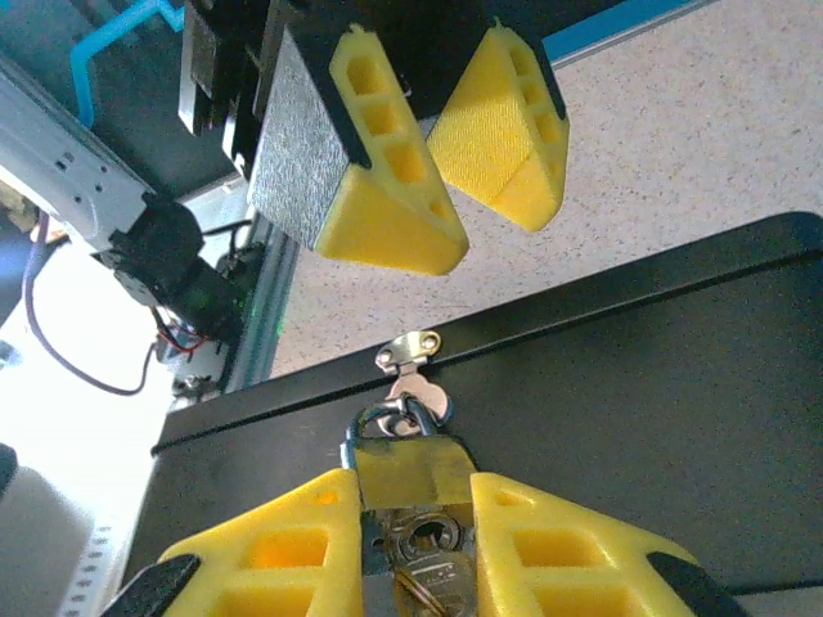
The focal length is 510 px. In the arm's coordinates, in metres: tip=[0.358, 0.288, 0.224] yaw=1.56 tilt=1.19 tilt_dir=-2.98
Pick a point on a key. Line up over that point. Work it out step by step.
Key: at (432, 585)
Going straight down, the gripper lands at: (420, 500)
Error right in the picture ≈ 0.001 m
Error up in the picture ≈ -0.014 m
Picture right, in the arm's axes = (cos(yaw), sin(yaw)) = (cos(1.56), sin(1.56)) = (0.011, 1.000)
Picture up, in the arm's axes = (-sin(yaw), cos(yaw)) = (-1.000, 0.011)
Move = error right × picture right + error up × picture up = 0.001 × (0.011, 1.000) + (-0.014) × (-1.000, 0.011) = (0.014, 0.001) m
Goal = tip + move = (0.358, 0.288) + (0.014, 0.001) = (0.372, 0.289) m
Distance to move = √(0.014² + 0.001²) = 0.014 m
Lined up to begin with (within 0.02 m)? 0.014 < 0.02, so yes
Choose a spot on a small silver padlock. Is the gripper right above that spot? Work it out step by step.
Small silver padlock: at (410, 471)
Going straight down, the gripper lands at: (420, 500)
Error right in the picture ≈ -0.003 m
Error up in the picture ≈ 0.008 m
Picture right, in the arm's axes = (cos(yaw), sin(yaw)) = (cos(1.56), sin(1.56)) = (0.011, 1.000)
Picture up, in the arm's axes = (-sin(yaw), cos(yaw)) = (-1.000, 0.011)
Move = error right × picture right + error up × picture up = -0.003 × (0.011, 1.000) + 0.008 × (-1.000, 0.011) = (-0.008, -0.003) m
Goal = tip + move = (0.358, 0.288) + (-0.008, -0.003) = (0.350, 0.285) m
Distance to move = √((-0.008)² + (-0.003)²) = 0.009 m
Lined up (within 0.02 m)? 0.009 < 0.02, so yes
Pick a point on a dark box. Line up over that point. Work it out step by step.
Dark box: at (617, 387)
Going straight down, the gripper lands at: (420, 500)
Error right in the picture ≈ 0.040 m
Error up in the picture ≈ 0.034 m
Picture right, in the arm's axes = (cos(yaw), sin(yaw)) = (cos(1.56), sin(1.56)) = (0.011, 1.000)
Picture up, in the arm's axes = (-sin(yaw), cos(yaw)) = (-1.000, 0.011)
Move = error right × picture right + error up × picture up = 0.040 × (0.011, 1.000) + 0.034 × (-1.000, 0.011) = (-0.034, 0.040) m
Goal = tip + move = (0.358, 0.288) + (-0.034, 0.040) = (0.324, 0.328) m
Distance to move = √((-0.034)² + 0.040²) = 0.052 m
Lined up to begin with (within 0.02 m)? 0.052 ≥ 0.02, so no
